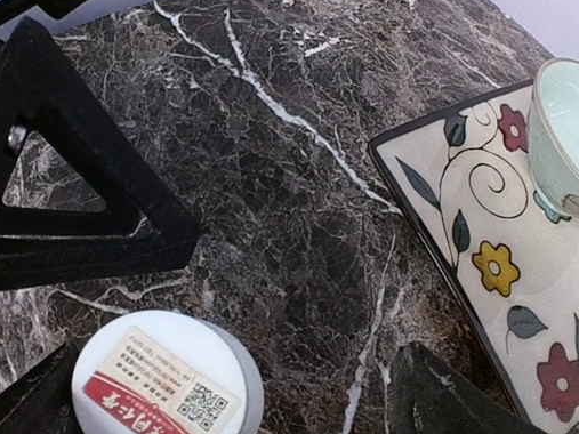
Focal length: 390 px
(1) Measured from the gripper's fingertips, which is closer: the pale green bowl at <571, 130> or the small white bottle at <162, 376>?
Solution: small white bottle
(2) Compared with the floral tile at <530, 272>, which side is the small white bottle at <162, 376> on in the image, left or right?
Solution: left
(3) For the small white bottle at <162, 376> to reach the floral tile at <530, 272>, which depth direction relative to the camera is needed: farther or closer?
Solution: farther
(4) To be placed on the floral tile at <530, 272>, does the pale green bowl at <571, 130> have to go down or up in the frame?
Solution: down
